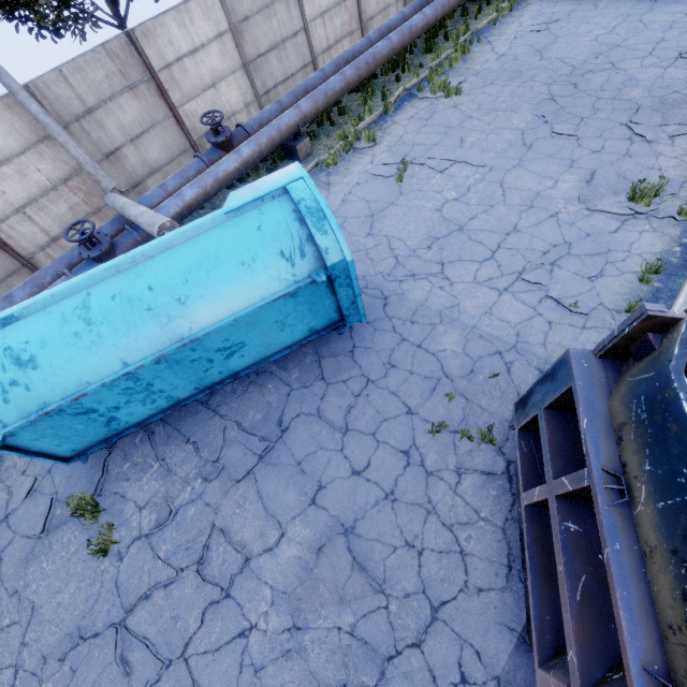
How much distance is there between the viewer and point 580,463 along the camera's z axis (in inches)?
129

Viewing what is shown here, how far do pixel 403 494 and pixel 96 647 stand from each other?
4659mm

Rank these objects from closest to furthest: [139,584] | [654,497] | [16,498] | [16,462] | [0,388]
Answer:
[654,497]
[0,388]
[139,584]
[16,498]
[16,462]

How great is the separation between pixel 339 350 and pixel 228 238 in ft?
9.28

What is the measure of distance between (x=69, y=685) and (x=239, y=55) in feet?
48.6

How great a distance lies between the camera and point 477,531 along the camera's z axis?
4.48 meters

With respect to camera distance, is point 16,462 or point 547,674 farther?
point 16,462

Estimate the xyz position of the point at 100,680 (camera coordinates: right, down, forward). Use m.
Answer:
(-3.17, 4.38, 4.47)

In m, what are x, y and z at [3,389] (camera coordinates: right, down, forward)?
(-4.37, 0.59, 4.42)

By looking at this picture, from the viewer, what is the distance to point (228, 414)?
617 centimetres

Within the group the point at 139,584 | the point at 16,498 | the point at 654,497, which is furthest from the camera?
the point at 16,498

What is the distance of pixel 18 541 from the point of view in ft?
19.0

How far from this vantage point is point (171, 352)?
470 centimetres

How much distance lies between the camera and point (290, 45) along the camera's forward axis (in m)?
11.8

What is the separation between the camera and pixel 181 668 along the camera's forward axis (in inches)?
172

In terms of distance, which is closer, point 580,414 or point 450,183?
point 580,414

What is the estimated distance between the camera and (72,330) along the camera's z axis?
14.7ft

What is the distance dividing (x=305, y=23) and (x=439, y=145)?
23.4 feet

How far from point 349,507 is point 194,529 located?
2.41 m

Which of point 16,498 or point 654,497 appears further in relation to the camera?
point 16,498

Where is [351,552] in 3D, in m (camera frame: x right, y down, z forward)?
(0.11, 2.84, 4.67)

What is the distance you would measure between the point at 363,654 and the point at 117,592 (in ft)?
12.1

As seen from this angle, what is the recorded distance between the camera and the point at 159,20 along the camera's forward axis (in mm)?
8898
